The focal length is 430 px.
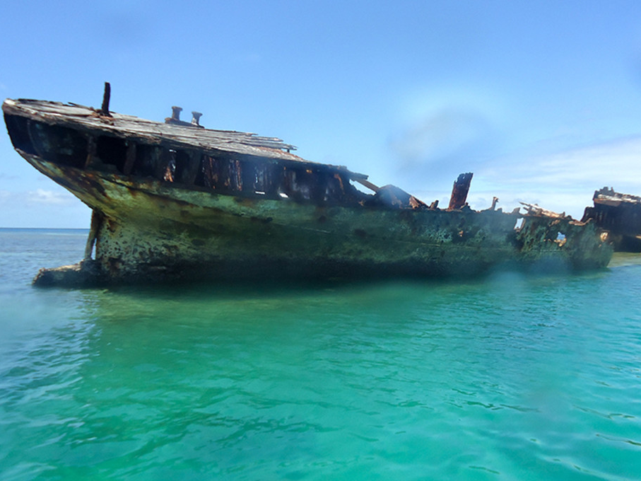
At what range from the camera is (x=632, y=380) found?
423cm

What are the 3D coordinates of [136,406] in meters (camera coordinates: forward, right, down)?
(3.79, -1.58, 1.43)

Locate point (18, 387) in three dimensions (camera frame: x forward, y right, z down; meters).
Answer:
(4.26, -2.87, 1.40)

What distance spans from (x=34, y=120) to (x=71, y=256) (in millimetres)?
16506

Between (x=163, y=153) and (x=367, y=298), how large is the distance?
4.77 meters

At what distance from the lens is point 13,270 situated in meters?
14.3

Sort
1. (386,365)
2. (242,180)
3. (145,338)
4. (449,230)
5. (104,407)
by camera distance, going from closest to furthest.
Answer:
(104,407), (386,365), (145,338), (242,180), (449,230)

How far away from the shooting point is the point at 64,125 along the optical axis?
7.48m

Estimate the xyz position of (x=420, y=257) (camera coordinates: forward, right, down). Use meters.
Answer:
(11.11, 2.61, 0.43)

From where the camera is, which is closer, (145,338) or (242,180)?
(145,338)

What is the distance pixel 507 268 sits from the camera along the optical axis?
13.0 m

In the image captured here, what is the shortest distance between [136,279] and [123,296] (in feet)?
3.68

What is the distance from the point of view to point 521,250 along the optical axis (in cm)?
1295

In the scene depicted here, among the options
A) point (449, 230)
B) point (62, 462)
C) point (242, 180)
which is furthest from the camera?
point (449, 230)

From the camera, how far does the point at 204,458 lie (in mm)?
3005

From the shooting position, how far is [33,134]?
25.8ft

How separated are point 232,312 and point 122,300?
7.67ft

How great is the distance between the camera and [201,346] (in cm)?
547

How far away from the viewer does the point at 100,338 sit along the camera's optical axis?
19.1 feet

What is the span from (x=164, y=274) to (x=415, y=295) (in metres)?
5.52

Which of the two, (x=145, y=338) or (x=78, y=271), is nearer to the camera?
(x=145, y=338)

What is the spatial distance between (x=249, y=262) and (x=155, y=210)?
2296mm

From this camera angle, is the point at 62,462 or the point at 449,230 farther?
the point at 449,230
